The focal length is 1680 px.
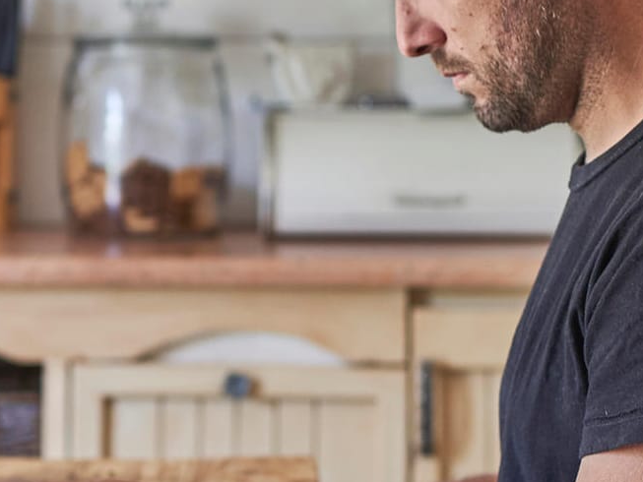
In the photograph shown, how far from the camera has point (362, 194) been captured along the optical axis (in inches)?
115

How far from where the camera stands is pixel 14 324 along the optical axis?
8.44ft

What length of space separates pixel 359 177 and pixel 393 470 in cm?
57

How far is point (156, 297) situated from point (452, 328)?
459mm

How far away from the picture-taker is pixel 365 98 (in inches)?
117

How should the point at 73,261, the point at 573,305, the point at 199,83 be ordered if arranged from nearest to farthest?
the point at 573,305 → the point at 73,261 → the point at 199,83

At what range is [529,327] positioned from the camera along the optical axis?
51.2 inches

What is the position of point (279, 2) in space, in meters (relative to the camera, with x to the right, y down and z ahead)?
(-0.08, -0.45, 3.24)

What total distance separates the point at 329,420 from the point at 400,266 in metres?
0.27

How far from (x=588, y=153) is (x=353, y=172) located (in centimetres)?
158

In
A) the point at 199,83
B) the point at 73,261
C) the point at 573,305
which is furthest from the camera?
the point at 199,83

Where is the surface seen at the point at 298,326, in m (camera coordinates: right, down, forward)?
(-0.03, 0.13, 2.60)

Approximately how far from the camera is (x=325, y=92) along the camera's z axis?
3013 mm

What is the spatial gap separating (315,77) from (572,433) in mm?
1876

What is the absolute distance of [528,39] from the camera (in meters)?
1.26

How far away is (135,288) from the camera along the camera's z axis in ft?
8.46

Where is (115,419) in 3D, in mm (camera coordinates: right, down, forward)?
(-319, 277, 2588)

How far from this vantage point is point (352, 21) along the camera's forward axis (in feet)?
10.6

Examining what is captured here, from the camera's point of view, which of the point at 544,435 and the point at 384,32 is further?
the point at 384,32

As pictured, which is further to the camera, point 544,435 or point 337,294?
point 337,294

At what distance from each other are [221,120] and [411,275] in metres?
0.64

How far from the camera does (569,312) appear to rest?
1177mm

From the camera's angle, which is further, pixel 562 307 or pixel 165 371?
pixel 165 371
